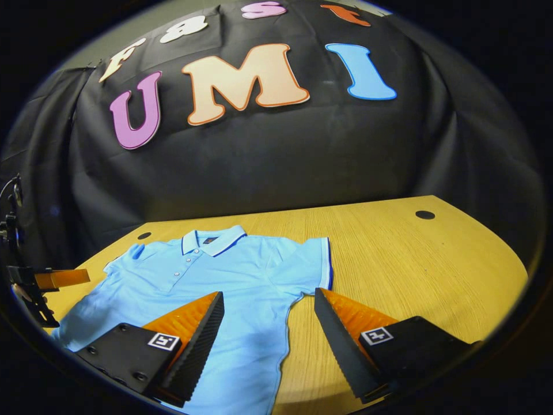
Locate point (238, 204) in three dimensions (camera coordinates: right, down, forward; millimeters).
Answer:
(-118, -11, 571)

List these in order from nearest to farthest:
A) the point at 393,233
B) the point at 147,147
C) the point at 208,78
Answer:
1. the point at 393,233
2. the point at 208,78
3. the point at 147,147

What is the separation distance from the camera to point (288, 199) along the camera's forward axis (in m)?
0.552

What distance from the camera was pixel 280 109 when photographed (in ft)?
1.482

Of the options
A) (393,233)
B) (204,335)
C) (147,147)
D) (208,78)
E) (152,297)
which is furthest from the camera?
(147,147)

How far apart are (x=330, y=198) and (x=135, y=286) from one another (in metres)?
0.558

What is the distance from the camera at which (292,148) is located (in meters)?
0.491

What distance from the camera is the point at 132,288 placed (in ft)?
0.766

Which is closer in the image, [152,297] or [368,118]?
[152,297]

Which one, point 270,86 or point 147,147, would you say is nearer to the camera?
point 270,86

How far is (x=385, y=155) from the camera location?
47.2cm

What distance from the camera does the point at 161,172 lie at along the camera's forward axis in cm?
52.9

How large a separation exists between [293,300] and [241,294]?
0.073m

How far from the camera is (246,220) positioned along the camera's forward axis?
1.713 feet

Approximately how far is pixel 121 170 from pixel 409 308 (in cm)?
89.7

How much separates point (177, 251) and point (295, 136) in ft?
1.492

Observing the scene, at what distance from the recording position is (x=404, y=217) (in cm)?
38.0

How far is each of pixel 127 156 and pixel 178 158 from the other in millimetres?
243

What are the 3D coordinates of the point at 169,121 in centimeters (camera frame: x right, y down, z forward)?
(-34.1, -31.9, 46.3)

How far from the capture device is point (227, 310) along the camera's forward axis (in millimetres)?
194

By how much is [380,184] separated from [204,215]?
585mm

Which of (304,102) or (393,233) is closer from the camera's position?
(393,233)

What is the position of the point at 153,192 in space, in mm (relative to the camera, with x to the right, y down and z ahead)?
(-440, -63, 559)
